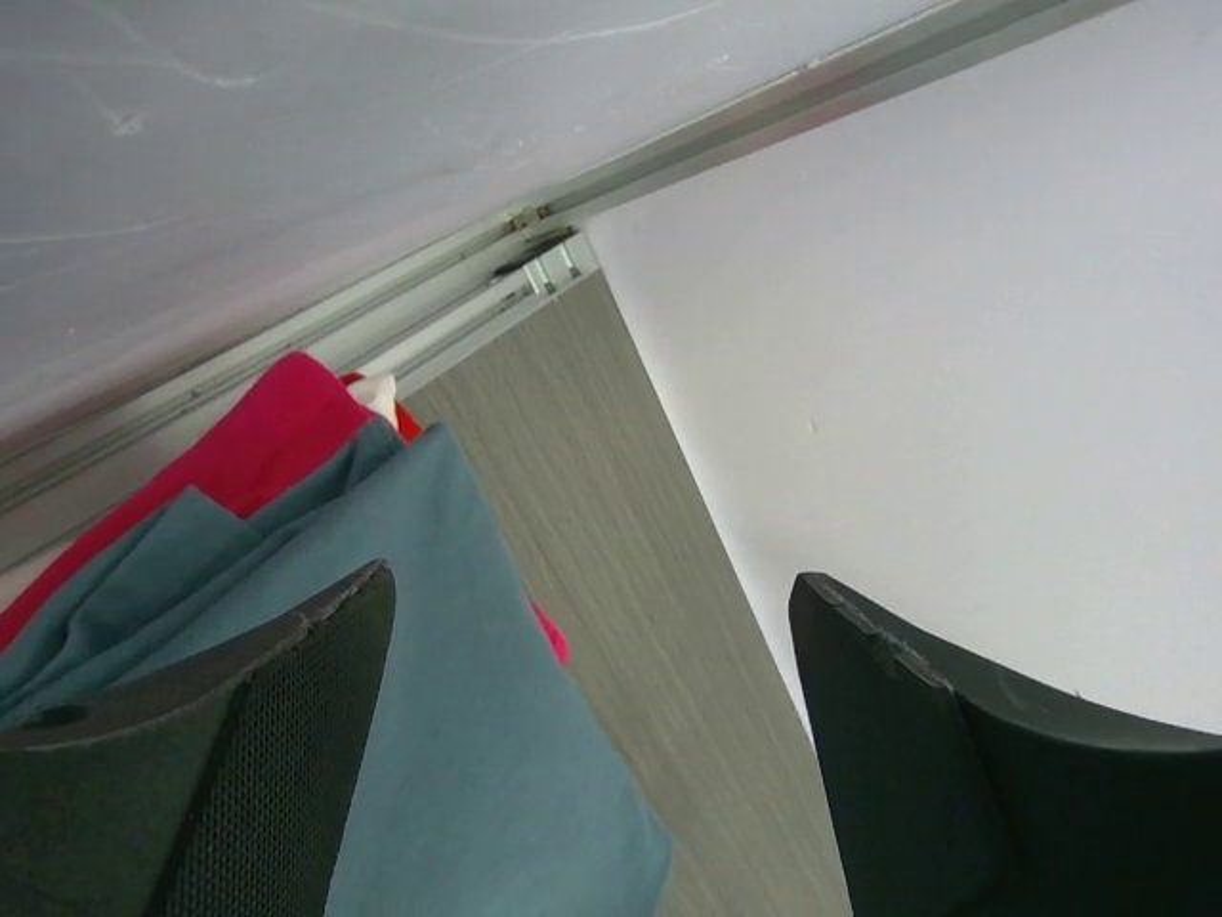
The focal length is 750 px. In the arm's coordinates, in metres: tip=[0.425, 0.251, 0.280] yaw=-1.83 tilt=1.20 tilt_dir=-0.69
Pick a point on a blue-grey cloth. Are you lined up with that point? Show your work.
Blue-grey cloth: pixel (499, 807)
Going straight down, the gripper lands at: (290, 557)
Error right in the picture: about 0.094 m
Error up in the picture: about -0.099 m
Picture right, in the arm's axes = (cos(yaw), sin(yaw)) = (cos(-1.83), sin(-1.83)) = (-0.256, -0.967)
Picture up, in the arm's axes = (-sin(yaw), cos(yaw)) = (0.967, -0.256)
Move = error right * picture right + error up * picture up = 0.094 * (-0.256, -0.967) + (-0.099) * (0.967, -0.256) = (-0.120, -0.066) m
Goal = tip + move = (0.425, 0.251) + (-0.120, -0.066) = (0.305, 0.185) m
Length of the move = sqrt((-0.120)^2 + (-0.066)^2) = 0.137 m
Lined up (within 0.02 m)? 0.137 >= 0.02, so no
